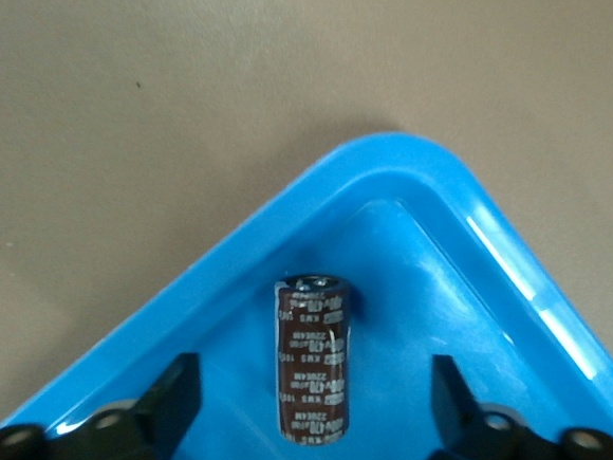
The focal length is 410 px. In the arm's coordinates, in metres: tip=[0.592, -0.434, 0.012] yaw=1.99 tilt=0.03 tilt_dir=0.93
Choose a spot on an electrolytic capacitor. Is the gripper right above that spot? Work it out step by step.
Electrolytic capacitor: at (314, 362)
Spot straight below the gripper: (315, 378)
Error right in the image: about 0.000 m
Error up in the image: about 0.011 m
Image right, in the arm's axes = (cos(yaw), sin(yaw)) = (cos(1.99), sin(1.99)) = (-0.407, 0.913)
Image up, in the arm's axes = (-sin(yaw), cos(yaw)) = (-0.913, -0.407)
Move = error right * image right + error up * image up = 0.000 * (-0.407, 0.913) + 0.011 * (-0.913, -0.407) = (-0.010, -0.004) m
Goal = tip + move = (0.592, -0.434) + (-0.010, -0.004) = (0.582, -0.438) m
Distance to move = sqrt((-0.010)^2 + (-0.004)^2) = 0.011 m
Lined up (within 0.02 m)? 0.011 < 0.02, so yes
